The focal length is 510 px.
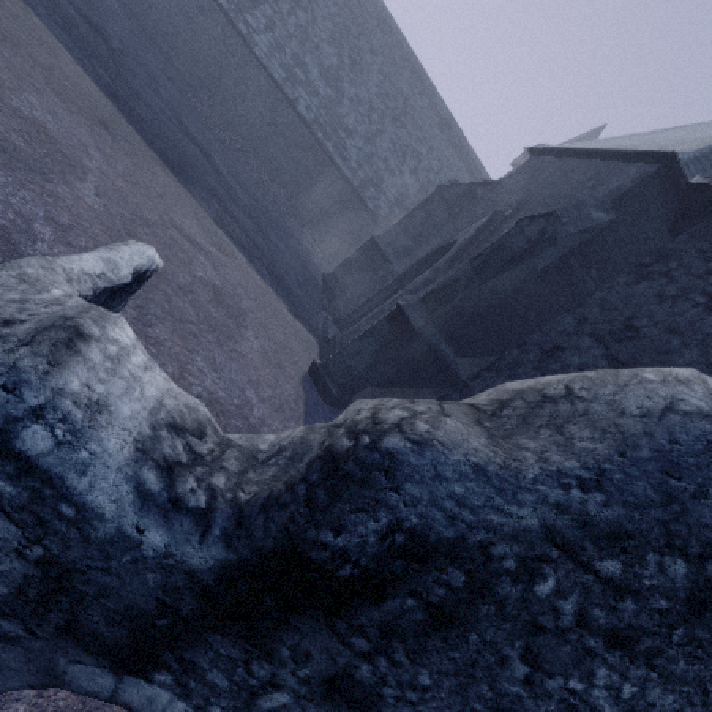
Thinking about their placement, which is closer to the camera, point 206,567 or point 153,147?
point 206,567

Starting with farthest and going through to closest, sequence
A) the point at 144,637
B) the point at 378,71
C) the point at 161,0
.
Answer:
the point at 378,71 → the point at 161,0 → the point at 144,637

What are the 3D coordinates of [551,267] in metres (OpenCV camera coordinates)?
(3.82, -1.68, 10.45)

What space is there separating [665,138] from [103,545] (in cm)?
1483

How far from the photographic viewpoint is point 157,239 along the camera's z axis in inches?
322

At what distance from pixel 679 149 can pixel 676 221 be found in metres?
1.97

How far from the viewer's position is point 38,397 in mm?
1352

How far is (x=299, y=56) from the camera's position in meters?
22.9

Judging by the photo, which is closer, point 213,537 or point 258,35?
point 213,537

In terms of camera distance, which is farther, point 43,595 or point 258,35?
point 258,35

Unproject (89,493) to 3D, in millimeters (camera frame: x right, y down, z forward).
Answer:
(-786, 407, 1405)

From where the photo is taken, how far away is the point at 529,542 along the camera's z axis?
1.46 m

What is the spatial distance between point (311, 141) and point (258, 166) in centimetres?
334

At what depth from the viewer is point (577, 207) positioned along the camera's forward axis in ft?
33.0

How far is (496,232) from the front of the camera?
1272cm

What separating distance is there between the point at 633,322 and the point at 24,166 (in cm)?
822

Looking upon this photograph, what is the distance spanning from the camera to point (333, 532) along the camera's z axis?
1.41 m

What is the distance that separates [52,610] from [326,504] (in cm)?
93

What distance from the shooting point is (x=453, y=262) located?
42.3ft

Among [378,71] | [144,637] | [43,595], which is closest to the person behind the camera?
[43,595]

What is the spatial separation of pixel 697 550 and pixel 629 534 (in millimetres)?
202

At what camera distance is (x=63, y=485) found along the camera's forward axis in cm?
137

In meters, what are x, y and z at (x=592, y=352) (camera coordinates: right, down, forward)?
(3.36, 0.00, 7.49)
